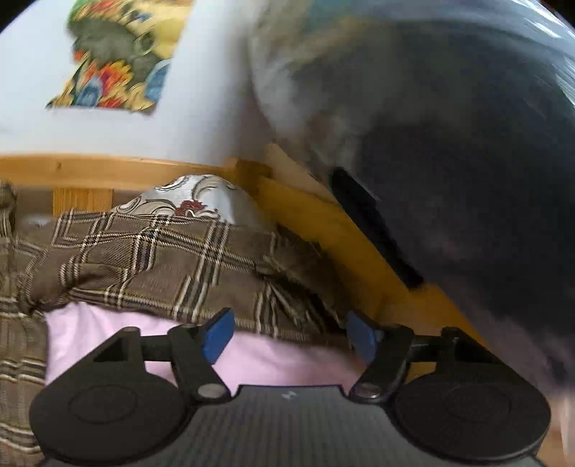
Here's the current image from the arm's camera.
| dist the pink sheet @ [272, 363] to the floral pillow @ [190, 204] | 20.5 centimetres |
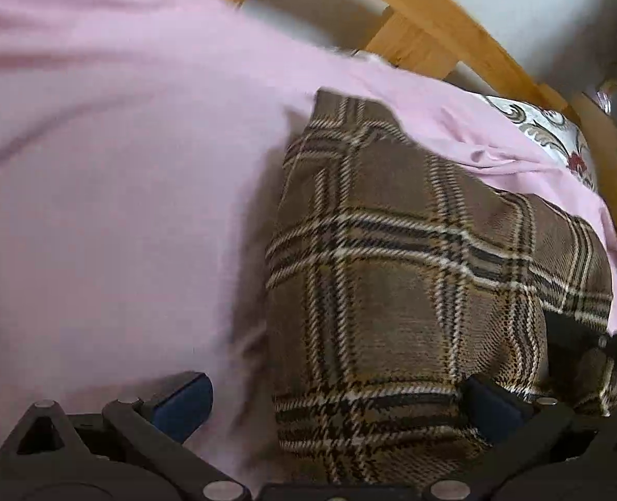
| dist the point at [130, 475] to the pink sheet @ [100, 187] | 11.0 centimetres |
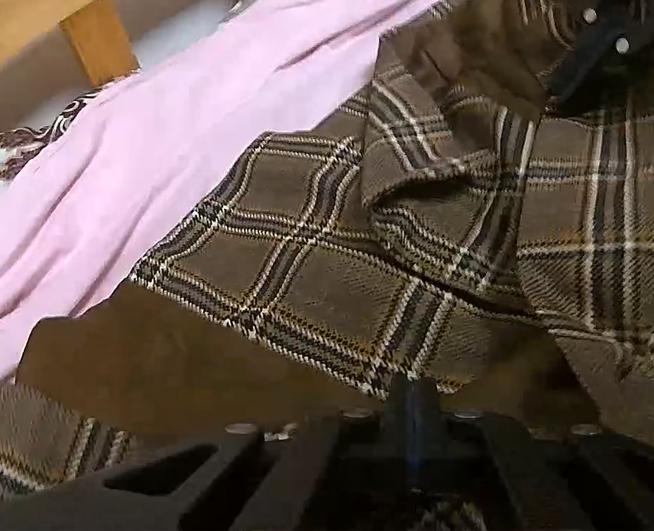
| dist the plaid garment @ [444, 227] to the point at [206, 461] | 17.6 centimetres |
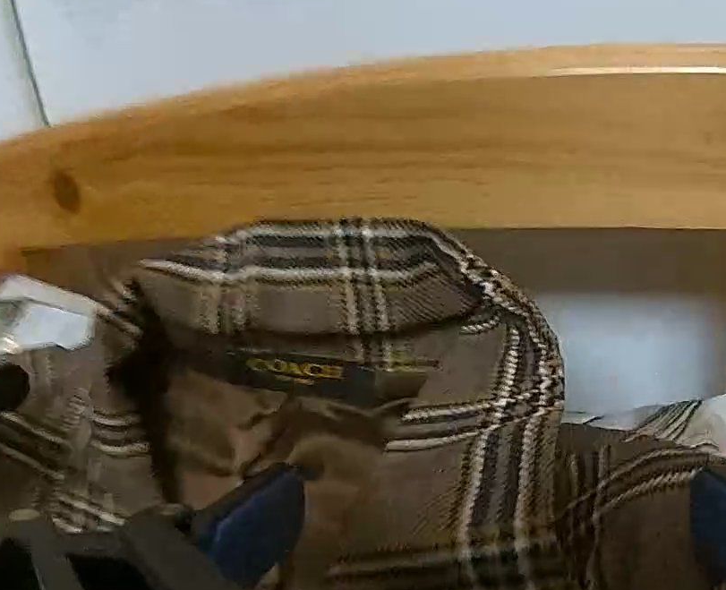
| dist the brown plaid wool jacket @ [455, 454] to the point at [253, 123] | 13.3 centimetres |
